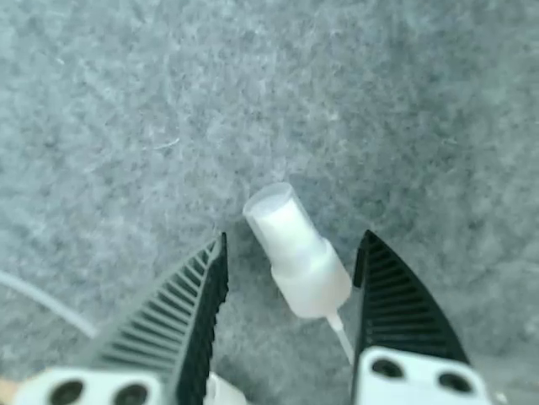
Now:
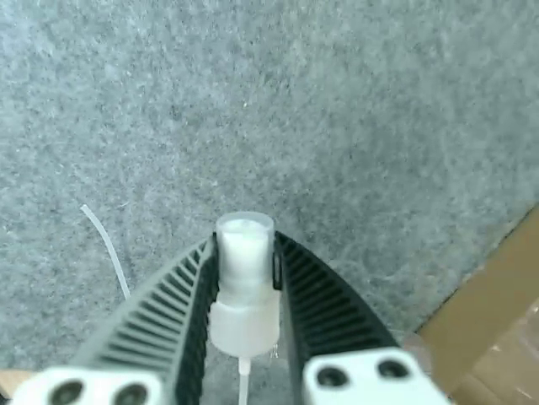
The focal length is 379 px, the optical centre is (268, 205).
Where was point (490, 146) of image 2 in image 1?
out of view
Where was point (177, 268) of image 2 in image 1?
on the gripper
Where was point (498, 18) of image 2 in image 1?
out of view
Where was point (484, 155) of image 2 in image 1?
out of view
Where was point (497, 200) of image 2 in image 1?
out of view
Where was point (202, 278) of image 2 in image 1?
on the gripper
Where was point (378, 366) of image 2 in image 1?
on the gripper
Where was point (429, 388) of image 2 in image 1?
on the gripper
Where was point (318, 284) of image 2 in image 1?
on the gripper
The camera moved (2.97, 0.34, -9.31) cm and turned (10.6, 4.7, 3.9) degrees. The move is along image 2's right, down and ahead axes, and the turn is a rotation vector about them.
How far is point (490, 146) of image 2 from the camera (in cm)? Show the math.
In image 1: out of view, so can't triangulate
Depth ≈ 22.6 cm
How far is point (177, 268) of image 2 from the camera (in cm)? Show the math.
In image 1: it moves with the camera, so can't triangulate
Depth ≈ 11.3 cm
